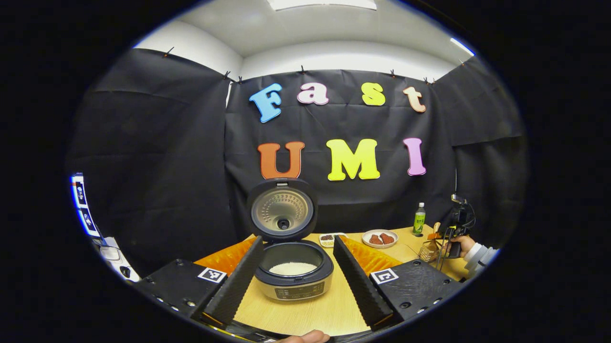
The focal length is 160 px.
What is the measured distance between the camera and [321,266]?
0.305 m

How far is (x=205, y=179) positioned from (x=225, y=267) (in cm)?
89.6

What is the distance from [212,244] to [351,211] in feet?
3.036

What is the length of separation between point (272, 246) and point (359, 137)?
2.747 feet

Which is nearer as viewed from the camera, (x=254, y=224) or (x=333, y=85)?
(x=254, y=224)

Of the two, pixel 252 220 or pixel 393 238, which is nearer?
pixel 252 220

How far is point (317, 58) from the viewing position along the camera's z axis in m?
1.025

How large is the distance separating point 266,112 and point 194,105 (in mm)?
515

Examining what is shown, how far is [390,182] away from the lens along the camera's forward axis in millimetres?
837

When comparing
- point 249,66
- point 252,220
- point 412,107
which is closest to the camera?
point 252,220

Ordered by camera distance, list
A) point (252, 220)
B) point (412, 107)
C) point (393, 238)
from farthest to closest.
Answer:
point (412, 107) → point (393, 238) → point (252, 220)

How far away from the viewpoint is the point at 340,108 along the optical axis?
36.70 inches

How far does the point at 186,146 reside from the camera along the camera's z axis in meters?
0.680

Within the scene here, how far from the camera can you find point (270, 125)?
961mm

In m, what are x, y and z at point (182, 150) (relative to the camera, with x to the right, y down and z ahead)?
(-0.697, -0.140, 0.653)

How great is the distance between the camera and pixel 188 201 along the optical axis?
26.54 inches

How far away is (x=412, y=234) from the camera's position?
0.599 metres

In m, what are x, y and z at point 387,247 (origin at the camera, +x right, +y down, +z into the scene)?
(0.382, 0.392, 0.547)

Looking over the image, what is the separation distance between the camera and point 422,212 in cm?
57.2

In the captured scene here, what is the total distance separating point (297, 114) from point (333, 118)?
246mm

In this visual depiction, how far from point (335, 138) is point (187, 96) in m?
1.024

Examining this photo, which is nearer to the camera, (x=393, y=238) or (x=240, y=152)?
(x=393, y=238)

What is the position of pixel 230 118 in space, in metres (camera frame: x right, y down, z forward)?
(-0.535, -0.445, 0.949)
